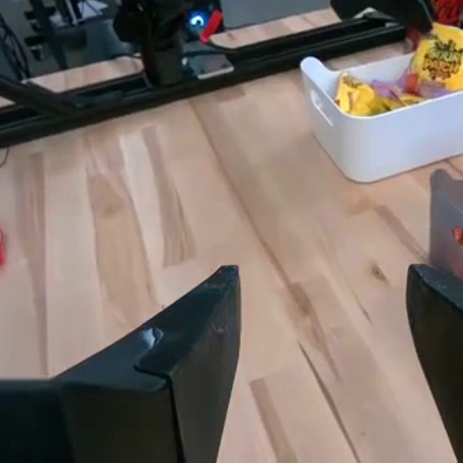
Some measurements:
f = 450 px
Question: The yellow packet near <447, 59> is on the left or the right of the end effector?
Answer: Right.

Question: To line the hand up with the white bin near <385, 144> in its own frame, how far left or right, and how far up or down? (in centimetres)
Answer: Right by 7.4 cm, down by 3.1 cm.

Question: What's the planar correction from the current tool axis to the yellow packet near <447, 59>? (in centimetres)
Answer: Right by 14.4 cm, up by 4.2 cm.

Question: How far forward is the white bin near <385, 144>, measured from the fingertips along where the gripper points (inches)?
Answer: Approx. 12.3 in.

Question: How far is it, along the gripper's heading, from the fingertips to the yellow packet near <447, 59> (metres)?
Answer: Approx. 0.381 m.

